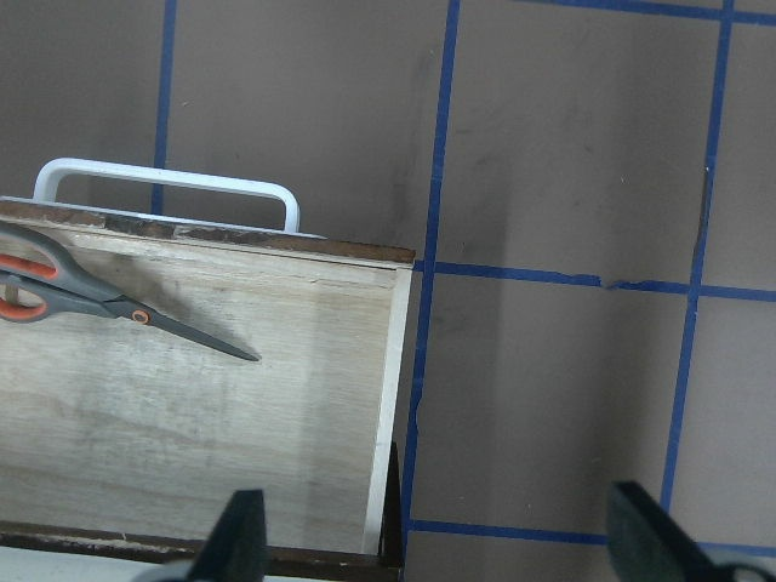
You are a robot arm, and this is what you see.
TCP approach offset of the scissors seen at (63, 285) (m) = 0.20
Up/down (gripper camera) from the gripper's centerline to the scissors seen at (63, 285) = up
TCP to the white handle along tool axis (m) = 0.21
sideways and up-down TCP shift to the white handle (m) = left by 0.23, up by 0.12
